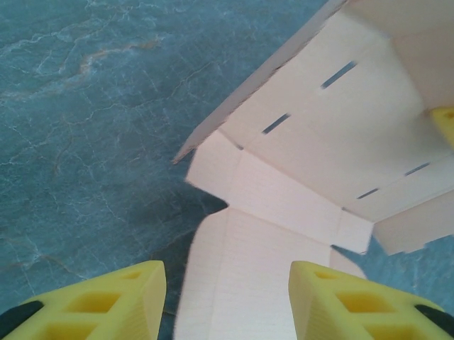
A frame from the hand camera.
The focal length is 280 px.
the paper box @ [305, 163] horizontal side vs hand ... Right.
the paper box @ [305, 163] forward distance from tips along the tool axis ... 5.1 in.
